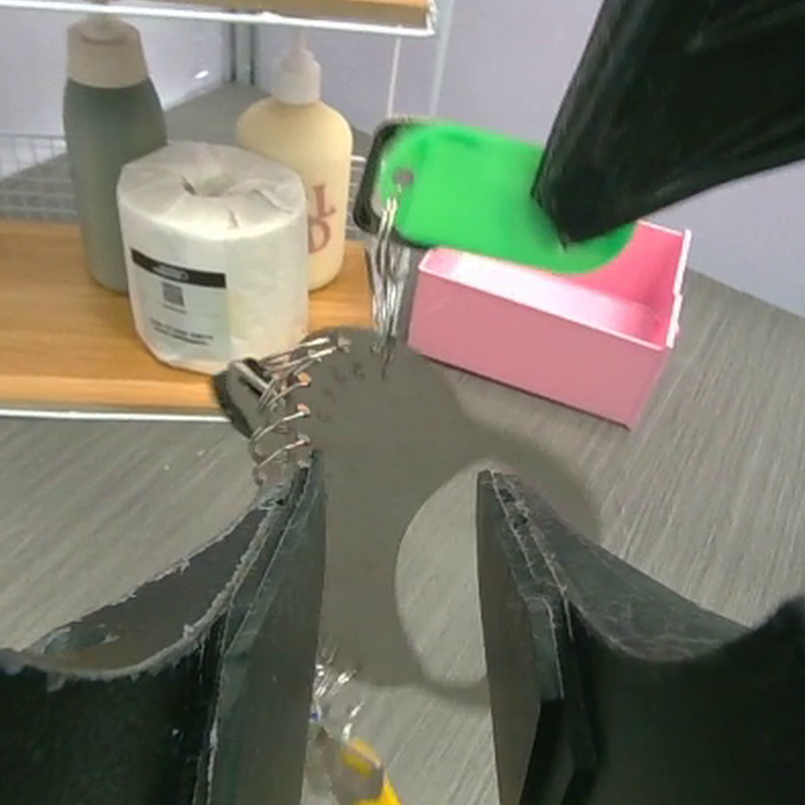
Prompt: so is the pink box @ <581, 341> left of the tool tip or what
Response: No.

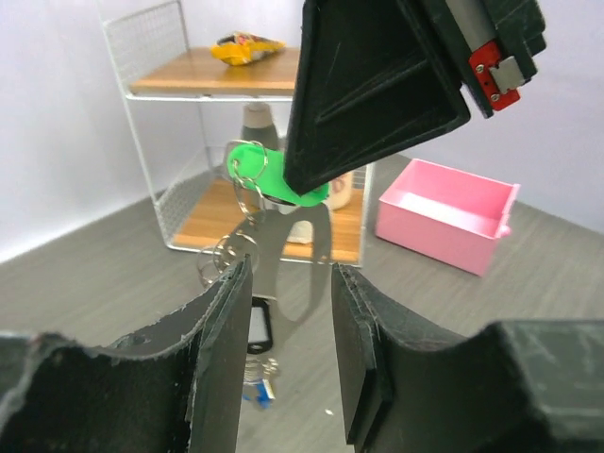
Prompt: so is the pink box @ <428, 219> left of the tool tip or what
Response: No.

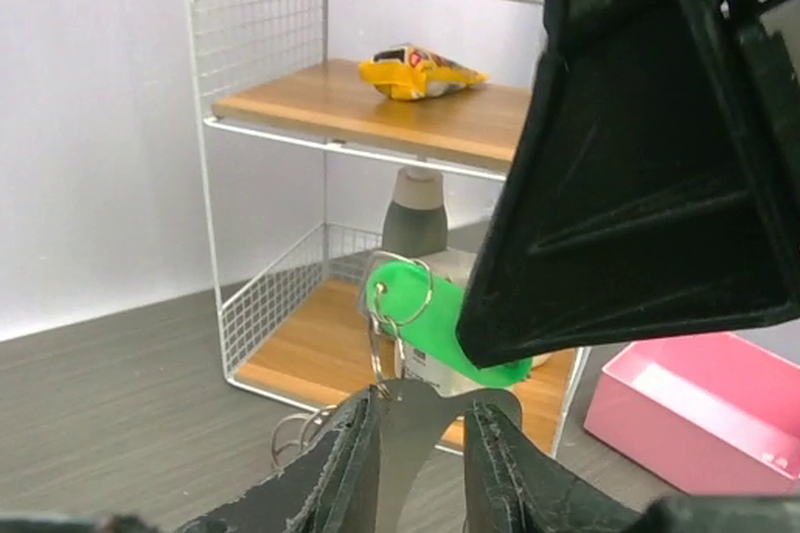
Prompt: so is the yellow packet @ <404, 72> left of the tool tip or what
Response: Yes.

